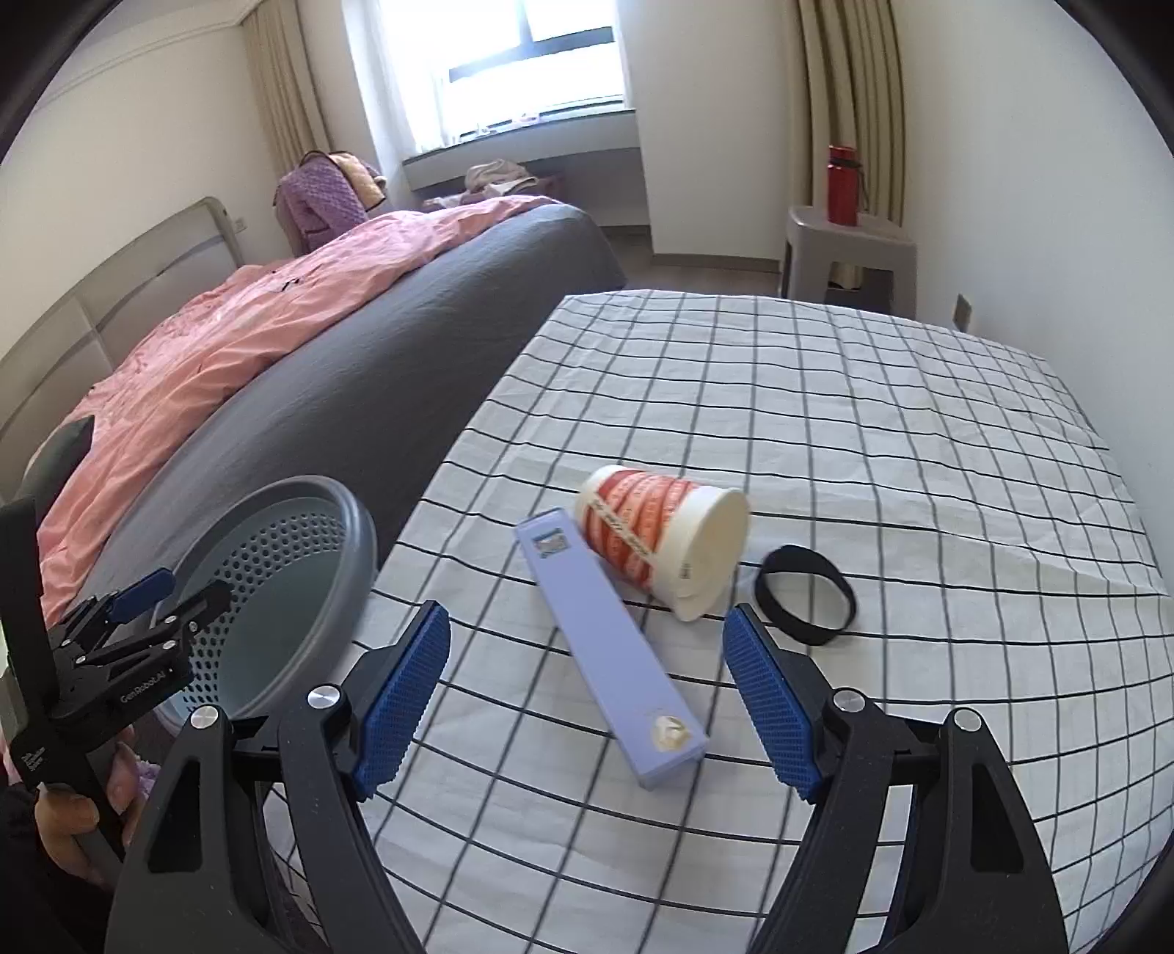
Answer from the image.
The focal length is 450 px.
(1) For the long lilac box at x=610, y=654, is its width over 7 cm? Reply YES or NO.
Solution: NO
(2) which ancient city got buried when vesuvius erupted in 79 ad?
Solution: pompeii was buried in that eruption, along with nearby herculaneum.
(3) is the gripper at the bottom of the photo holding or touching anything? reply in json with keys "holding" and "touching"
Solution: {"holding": null, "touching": null}
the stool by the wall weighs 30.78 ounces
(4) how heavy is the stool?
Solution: the stool weighs 30.78 ounces.
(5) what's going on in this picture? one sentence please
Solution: a gripper with blue pads is over a checked cloth with a few small items on it, in a bedroom with a second gripper and a basket off to the left.
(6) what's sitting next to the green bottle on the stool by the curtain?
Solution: the bottle's red, not green
